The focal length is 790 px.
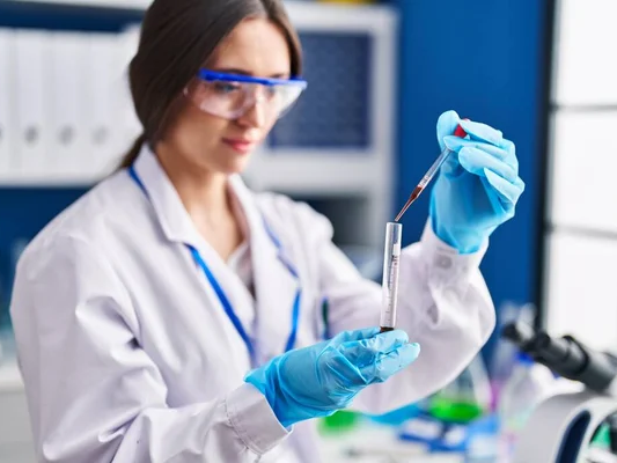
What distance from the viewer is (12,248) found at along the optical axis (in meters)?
2.60

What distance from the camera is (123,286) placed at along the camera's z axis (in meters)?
1.16

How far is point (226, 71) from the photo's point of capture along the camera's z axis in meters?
1.21

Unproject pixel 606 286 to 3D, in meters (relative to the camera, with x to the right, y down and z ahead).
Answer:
(0.83, 0.15, 2.20)

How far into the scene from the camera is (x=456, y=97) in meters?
2.48

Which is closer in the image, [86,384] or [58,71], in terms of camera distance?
[86,384]

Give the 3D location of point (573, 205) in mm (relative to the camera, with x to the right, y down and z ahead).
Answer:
(752, -74, 2242)

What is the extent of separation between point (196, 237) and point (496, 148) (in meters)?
0.51

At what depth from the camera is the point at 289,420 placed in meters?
1.00

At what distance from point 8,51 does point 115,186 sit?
1.09 m

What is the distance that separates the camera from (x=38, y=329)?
1120 millimetres

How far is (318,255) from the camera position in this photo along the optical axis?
150 cm

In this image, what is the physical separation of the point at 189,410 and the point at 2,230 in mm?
1770

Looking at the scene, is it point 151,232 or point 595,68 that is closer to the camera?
point 151,232

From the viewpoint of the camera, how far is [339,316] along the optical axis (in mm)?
1417

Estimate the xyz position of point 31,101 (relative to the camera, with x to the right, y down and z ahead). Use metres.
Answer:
(-0.77, -0.36, 2.20)

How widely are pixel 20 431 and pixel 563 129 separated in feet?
5.56

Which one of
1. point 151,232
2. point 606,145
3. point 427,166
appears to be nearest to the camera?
point 151,232

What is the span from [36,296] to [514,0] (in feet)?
5.48

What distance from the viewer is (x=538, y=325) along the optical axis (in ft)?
7.43

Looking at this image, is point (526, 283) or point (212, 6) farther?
point (526, 283)

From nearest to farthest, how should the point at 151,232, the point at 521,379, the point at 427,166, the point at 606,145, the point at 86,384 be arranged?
the point at 86,384, the point at 151,232, the point at 521,379, the point at 606,145, the point at 427,166

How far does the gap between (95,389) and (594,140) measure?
1645mm
